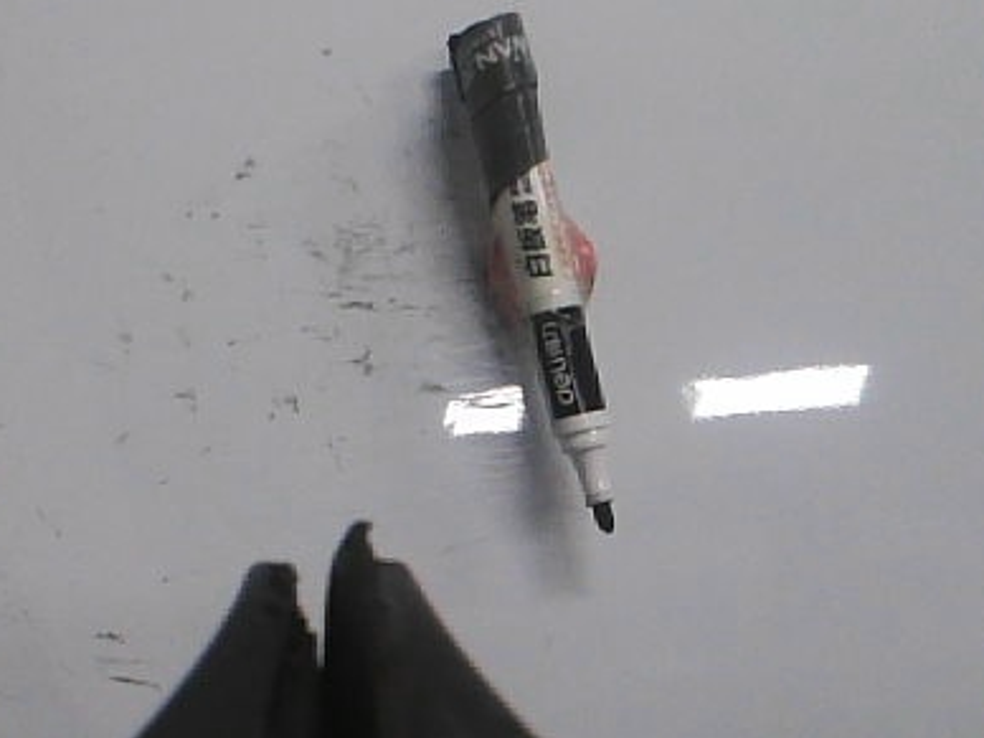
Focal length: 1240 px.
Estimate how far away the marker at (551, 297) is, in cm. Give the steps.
Real size ~ 13.7 cm
Edge pixels: (482, 22), (611, 530)
Size in the image = sqrt((611 - 482)**2 + (530 - 22)**2) = 524 px
Depth = focal length * real size / size in the image = 1240 * 13.7 / 524 = 32.4 cm
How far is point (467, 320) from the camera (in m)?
0.348
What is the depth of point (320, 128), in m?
0.355
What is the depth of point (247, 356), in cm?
34.7
